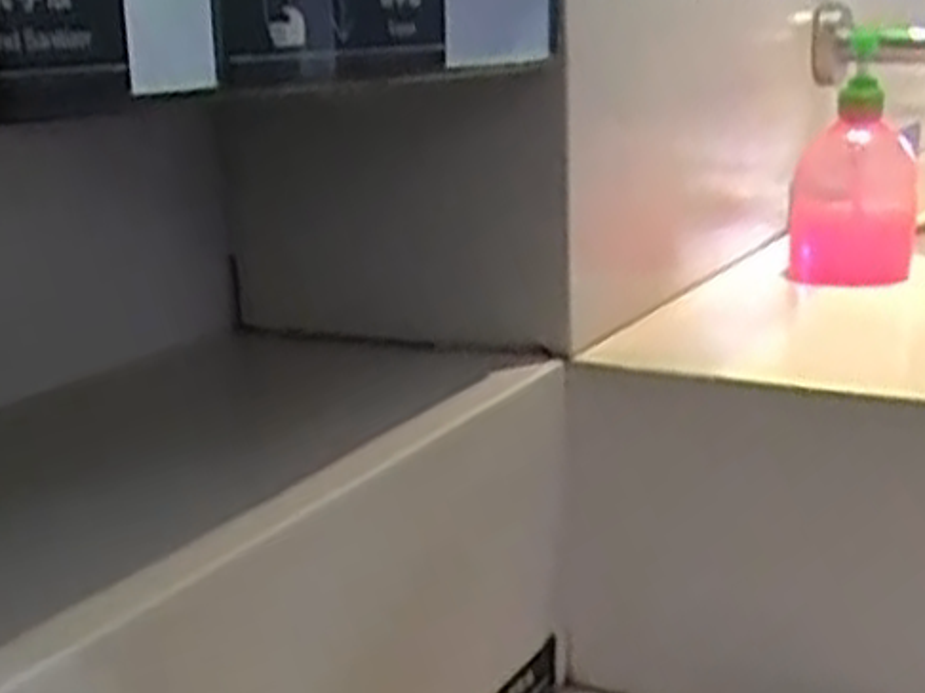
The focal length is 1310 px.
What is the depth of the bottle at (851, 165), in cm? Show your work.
Edge pixels: (861, 69), (848, 288)
Real span ≈ 15.0 cm
Apparent span = √((861 - 848)² + (288 - 69)²) = 219 px
Distance from the camera = focal length × real span / apparent span = 1310 × 15.0 / 219 = 89.7 cm
